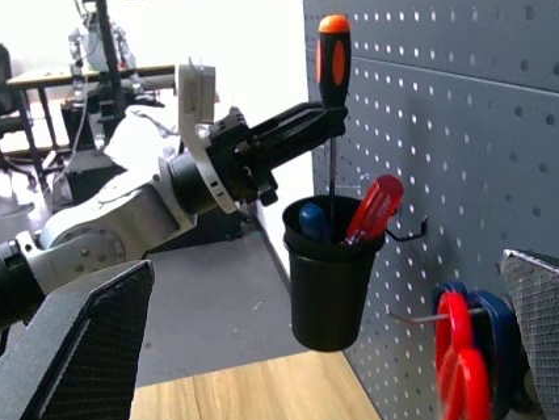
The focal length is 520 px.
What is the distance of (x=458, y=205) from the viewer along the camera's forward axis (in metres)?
0.339

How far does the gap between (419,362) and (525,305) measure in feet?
1.224

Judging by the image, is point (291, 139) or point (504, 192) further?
point (291, 139)

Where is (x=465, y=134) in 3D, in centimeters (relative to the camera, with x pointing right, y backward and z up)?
(11.4, -32.0, 4.6)

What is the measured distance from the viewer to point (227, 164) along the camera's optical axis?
36.1cm

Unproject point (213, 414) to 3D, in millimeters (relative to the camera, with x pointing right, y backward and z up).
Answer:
(-78, -597, -240)

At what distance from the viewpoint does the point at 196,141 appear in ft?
1.175

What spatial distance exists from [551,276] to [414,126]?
310mm

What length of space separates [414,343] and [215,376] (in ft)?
1.014

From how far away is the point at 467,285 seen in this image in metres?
0.342

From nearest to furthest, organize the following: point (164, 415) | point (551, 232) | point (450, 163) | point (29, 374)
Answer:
1. point (29, 374)
2. point (551, 232)
3. point (450, 163)
4. point (164, 415)

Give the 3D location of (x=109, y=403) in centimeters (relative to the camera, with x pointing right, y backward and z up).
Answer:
(-2.6, -7.6, -2.9)

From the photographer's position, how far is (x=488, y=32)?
0.287m

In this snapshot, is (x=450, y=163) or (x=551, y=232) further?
(x=450, y=163)

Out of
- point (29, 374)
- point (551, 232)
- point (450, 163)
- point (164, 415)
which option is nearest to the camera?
point (29, 374)

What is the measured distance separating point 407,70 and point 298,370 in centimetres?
41.9

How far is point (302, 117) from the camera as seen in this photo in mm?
370

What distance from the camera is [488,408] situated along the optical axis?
26.1cm

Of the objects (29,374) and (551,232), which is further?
(551,232)

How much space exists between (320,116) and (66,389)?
317mm

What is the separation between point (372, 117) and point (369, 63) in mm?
45

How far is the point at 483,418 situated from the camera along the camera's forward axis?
0.252 metres

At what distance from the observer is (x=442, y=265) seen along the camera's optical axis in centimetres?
37.2
